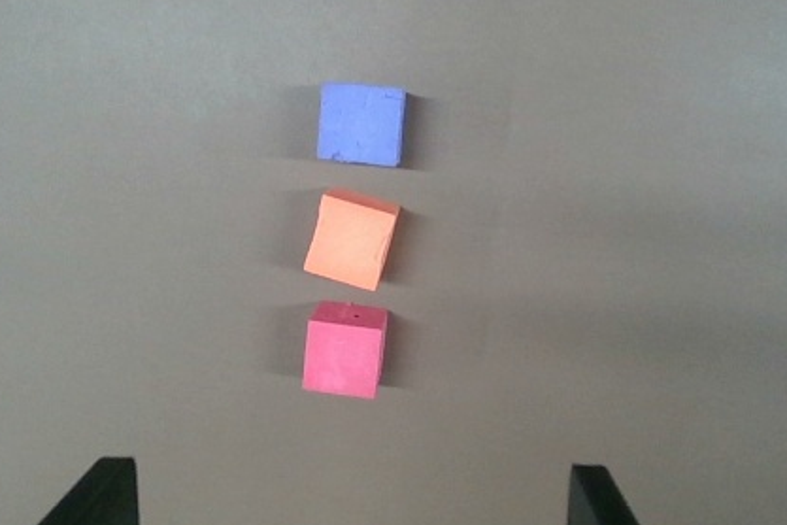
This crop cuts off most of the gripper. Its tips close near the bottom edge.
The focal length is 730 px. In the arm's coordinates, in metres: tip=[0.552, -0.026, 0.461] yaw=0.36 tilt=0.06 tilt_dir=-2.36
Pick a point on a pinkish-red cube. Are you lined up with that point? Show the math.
Pinkish-red cube: at (346, 333)
Going straight down, the gripper lands at: (419, 239)
Error right in the picture ≈ -0.058 m
Error up in the picture ≈ -0.067 m
Picture right, in the arm's axes = (cos(yaw), sin(yaw)) = (cos(0.36), sin(0.36)) = (0.936, 0.352)
Picture up, in the arm's axes = (-sin(yaw), cos(yaw)) = (-0.352, 0.936)
Move = error right × picture right + error up × picture up = -0.058 × (0.936, 0.352) + (-0.067) × (-0.352, 0.936) = (-0.031, -0.083) m
Target = tip + move = (0.552, -0.026) + (-0.031, -0.083) = (0.521, -0.109) m
Length of the move = √((-0.031)² + (-0.083)²) = 0.089 m
Lined up (within 0.02 m)? 0.089 ≥ 0.02, so no
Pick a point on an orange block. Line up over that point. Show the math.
Orange block: at (353, 229)
Going straight down, the gripper lands at: (419, 239)
Error right in the picture ≈ -0.051 m
Error up in the picture ≈ 0.016 m
Picture right, in the arm's axes = (cos(yaw), sin(yaw)) = (cos(0.36), sin(0.36)) = (0.936, 0.352)
Picture up, in the arm's axes = (-sin(yaw), cos(yaw)) = (-0.352, 0.936)
Move = error right × picture right + error up × picture up = -0.051 × (0.936, 0.352) + 0.016 × (-0.352, 0.936) = (-0.053, -0.003) m
Target = tip + move = (0.552, -0.026) + (-0.053, -0.003) = (0.499, -0.029) m
Length of the move = √((-0.053)² + (-0.003)²) = 0.053 m
Lined up to begin with (within 0.02 m)? 0.053 ≥ 0.02, so no
